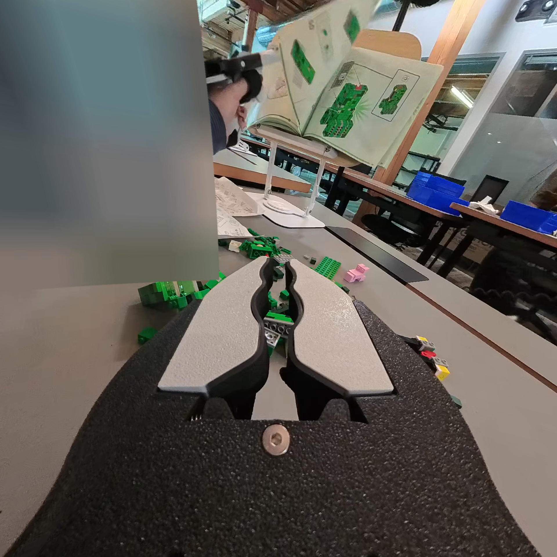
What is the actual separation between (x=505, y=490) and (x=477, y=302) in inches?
15.29

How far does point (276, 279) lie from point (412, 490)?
0.276m

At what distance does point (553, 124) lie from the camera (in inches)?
99.96

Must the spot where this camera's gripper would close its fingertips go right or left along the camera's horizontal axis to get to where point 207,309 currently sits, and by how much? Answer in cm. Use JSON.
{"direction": "left", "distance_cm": 2.7}

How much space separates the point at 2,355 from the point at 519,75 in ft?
15.282

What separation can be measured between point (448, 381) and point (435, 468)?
0.256 meters

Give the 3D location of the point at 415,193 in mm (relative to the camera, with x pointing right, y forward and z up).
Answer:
(1022, 1739, 636)

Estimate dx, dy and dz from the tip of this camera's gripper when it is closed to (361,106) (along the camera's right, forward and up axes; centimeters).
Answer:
(15.7, 29.9, 31.6)

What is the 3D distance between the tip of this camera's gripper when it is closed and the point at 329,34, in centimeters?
43.0

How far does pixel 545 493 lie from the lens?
0.174 meters

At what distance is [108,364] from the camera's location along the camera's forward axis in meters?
0.161

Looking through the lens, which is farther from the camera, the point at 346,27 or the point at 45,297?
the point at 346,27

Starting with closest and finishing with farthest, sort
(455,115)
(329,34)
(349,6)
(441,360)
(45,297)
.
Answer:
(45,297) < (441,360) < (349,6) < (329,34) < (455,115)

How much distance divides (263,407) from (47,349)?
15.3cm

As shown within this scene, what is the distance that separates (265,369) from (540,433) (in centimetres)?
31.4

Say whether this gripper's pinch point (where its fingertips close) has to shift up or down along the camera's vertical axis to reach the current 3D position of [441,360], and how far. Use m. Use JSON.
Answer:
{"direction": "down", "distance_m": 0.095}

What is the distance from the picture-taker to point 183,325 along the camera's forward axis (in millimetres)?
82

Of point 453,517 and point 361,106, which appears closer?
point 453,517

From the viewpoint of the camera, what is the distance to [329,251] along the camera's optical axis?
46.9 cm

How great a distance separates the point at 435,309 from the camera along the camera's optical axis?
0.382 meters

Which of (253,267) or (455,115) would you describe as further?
(455,115)

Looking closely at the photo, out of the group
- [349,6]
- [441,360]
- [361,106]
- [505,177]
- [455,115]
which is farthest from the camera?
[455,115]

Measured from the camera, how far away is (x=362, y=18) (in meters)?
0.342

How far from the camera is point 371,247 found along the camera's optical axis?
575 mm

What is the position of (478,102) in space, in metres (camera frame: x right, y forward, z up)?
(2.549, 2.977, 2.242)

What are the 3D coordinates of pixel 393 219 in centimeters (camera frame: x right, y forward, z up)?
(121.1, 246.0, 62.4)

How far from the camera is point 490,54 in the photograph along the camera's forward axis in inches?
111.22
